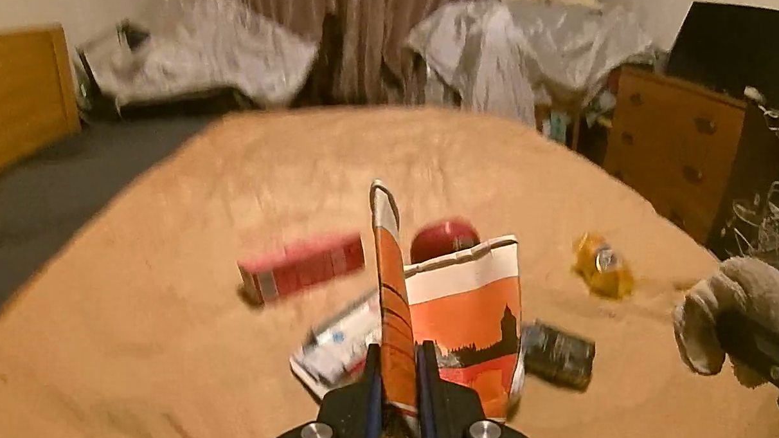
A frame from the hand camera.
Suppose the tan bed cover at (141, 352) gets flicked horizontally so it crosses the whole picture before leaving. Does it go right or left? Answer: Right.
If you average the pixel positions of the dark packet at (558, 346) and the wooden dresser at (675, 152), is the result to the left or right of the wooden dresser at (675, 152)? Answer: Left.
Would a gripper starting at the right edge of the image have less or more risk of hitting the wooden dresser at (675, 152) than one at the left edge? Answer: More.
Going from the top of the image toward the bottom, which do you get to later: the dark packet at (558, 346) or the wooden dresser at (675, 152)? Answer: The dark packet.
